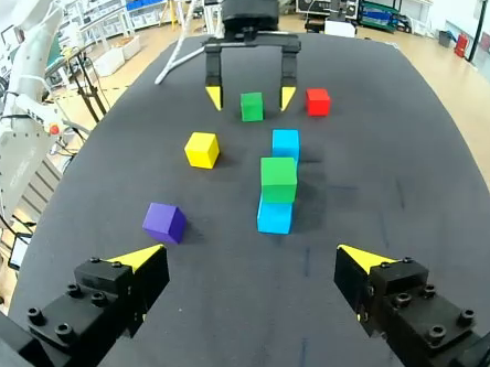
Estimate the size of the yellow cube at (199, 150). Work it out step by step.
True size ≈ 4.2 cm
Edge pixels: (184, 150), (219, 150)
Size in the image = 219 - 184 = 35 px
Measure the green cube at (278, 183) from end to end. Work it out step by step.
True size ≈ 3.9 cm
Edge pixels: (278, 158), (278, 202)
Size in the image = 202 - 158 = 44 px
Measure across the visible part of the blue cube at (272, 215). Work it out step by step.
True size ≈ 3.1 cm
Edge pixels: (257, 214), (291, 218)
Size in the image = √((291 - 257)² + (218 - 214)²) = 34 px
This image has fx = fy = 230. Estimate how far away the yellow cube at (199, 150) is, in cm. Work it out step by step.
Depth = focal length · true size / size in the image = 230 · 4.2 / 35 = 27.6 cm
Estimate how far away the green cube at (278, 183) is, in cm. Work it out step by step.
Depth = focal length · true size / size in the image = 230 · 3.9 / 44 = 20.4 cm
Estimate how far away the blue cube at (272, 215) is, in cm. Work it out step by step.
Depth = focal length · true size / size in the image = 230 · 3.1 / 34 = 21.0 cm
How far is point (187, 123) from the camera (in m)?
0.340
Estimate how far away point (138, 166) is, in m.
0.289
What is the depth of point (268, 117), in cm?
33.8
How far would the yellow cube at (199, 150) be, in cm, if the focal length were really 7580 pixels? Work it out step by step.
Depth = focal length · true size / size in the image = 7580 · 4.2 / 35 = 909.6 cm
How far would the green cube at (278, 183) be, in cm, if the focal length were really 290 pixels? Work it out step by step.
Depth = focal length · true size / size in the image = 290 · 3.9 / 44 = 25.7 cm
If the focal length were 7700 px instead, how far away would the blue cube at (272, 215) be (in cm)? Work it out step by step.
Depth = focal length · true size / size in the image = 7700 · 3.1 / 34 = 702.1 cm
